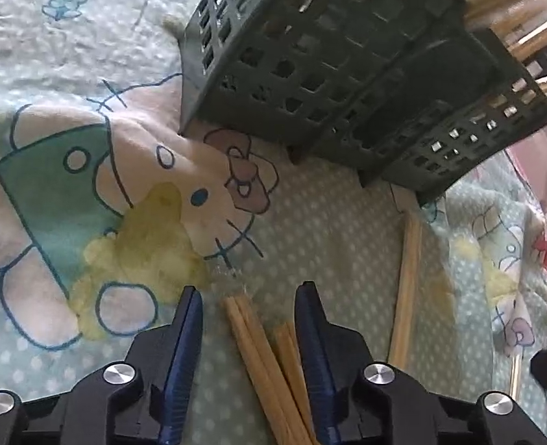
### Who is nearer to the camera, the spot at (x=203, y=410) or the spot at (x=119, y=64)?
The spot at (x=203, y=410).

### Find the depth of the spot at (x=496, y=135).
I'd estimate 19.7 cm.

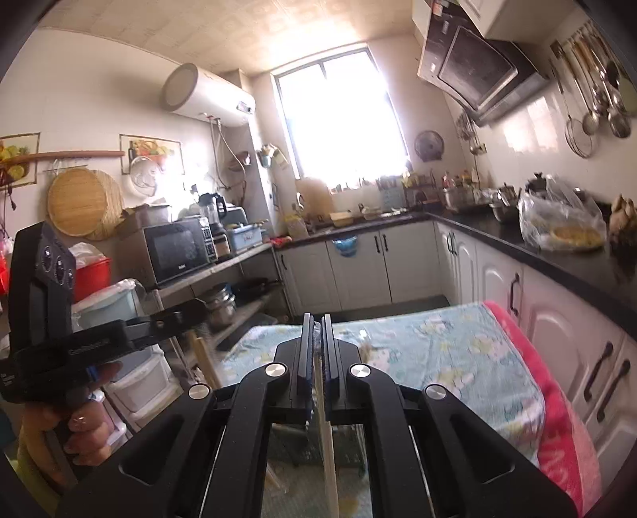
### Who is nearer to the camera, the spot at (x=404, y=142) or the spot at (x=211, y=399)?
The spot at (x=211, y=399).

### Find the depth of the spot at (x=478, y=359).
I'd estimate 39.2 cm.

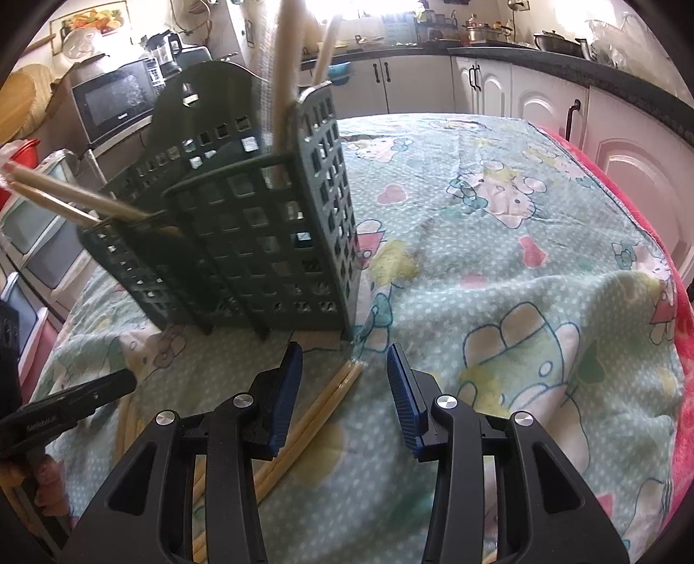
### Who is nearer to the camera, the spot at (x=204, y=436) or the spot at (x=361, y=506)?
The spot at (x=204, y=436).

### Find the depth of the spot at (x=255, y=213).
I'd estimate 9.5 cm.

